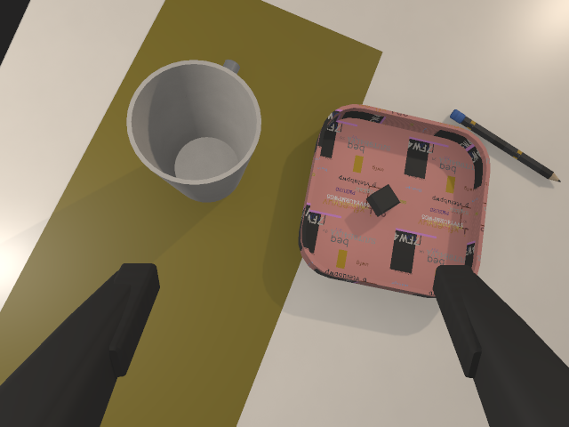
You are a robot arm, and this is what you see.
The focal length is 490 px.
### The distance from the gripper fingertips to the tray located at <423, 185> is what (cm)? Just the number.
35.7

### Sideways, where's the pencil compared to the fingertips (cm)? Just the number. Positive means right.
19.2

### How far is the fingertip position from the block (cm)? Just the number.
31.8

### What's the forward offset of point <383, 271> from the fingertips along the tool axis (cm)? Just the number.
25.5

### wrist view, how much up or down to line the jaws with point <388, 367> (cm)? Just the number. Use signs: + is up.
-25.3

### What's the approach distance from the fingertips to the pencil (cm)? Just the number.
34.0

